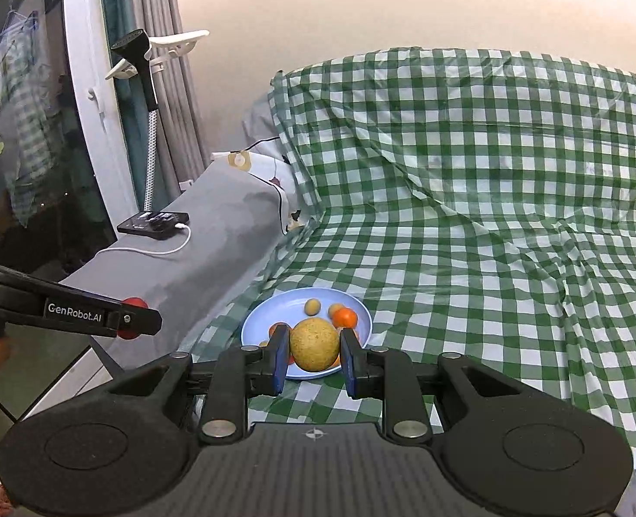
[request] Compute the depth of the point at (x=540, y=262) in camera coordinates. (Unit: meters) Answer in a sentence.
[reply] Along the camera's viewing axis, the point at (x=540, y=262) is 0.543 meters out.
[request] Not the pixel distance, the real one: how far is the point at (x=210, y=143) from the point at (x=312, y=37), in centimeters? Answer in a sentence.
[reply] The real-world distance between the point at (x=210, y=143) and the point at (x=312, y=37) is approximately 58.0 centimeters.
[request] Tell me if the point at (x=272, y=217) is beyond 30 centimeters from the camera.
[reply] Yep.
